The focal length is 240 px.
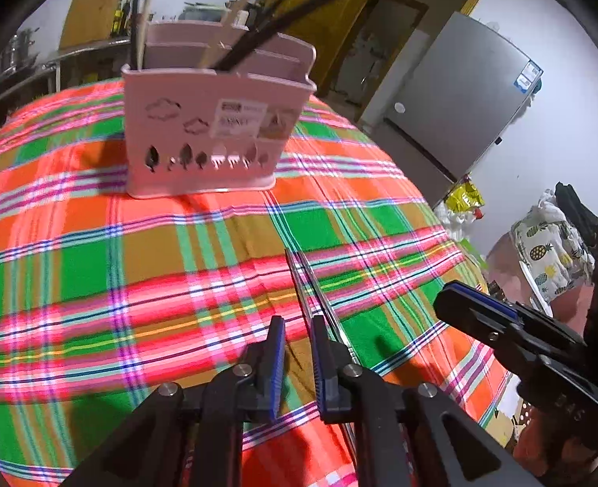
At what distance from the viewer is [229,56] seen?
4.61 inches

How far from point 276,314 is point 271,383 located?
87mm

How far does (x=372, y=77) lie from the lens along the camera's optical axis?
307.5 centimetres

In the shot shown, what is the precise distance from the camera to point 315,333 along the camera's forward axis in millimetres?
100

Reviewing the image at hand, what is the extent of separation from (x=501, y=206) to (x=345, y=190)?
1490mm

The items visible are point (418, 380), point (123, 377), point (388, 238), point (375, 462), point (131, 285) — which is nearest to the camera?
point (375, 462)

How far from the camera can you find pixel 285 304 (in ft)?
0.546

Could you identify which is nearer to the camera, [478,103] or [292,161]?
[292,161]

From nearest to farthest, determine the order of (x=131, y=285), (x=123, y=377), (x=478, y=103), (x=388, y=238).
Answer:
(x=123, y=377)
(x=131, y=285)
(x=388, y=238)
(x=478, y=103)

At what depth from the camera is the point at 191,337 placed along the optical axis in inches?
5.09

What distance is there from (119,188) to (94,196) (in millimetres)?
25

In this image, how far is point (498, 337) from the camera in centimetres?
8.2

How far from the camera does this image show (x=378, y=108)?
2.589 m

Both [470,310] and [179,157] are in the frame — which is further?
[179,157]

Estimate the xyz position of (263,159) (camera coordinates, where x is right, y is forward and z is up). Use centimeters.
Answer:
(-3.2, 20.9, 7.6)

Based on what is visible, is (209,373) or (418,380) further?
(418,380)

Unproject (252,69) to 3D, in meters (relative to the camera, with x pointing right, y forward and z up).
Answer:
(-0.039, 0.166, 0.149)

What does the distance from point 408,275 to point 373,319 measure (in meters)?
0.079

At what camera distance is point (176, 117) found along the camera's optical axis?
139mm

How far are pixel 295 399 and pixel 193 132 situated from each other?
0.642 ft

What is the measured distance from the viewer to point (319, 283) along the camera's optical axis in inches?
7.45

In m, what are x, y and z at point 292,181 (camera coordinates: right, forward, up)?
(-0.007, 0.256, 0.067)

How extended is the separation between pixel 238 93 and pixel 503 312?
8.60 inches
